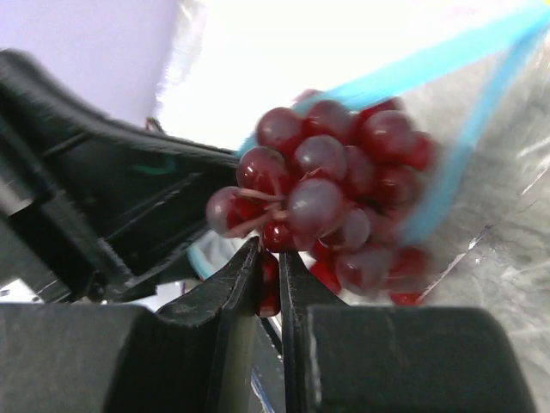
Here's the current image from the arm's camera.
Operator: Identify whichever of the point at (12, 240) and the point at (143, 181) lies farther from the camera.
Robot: point at (143, 181)
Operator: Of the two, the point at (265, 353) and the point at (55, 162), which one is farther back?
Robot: point at (265, 353)
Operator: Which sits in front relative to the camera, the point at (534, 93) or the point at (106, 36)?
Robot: point at (534, 93)
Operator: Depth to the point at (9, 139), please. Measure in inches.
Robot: 4
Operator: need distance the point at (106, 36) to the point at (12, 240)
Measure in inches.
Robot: 20
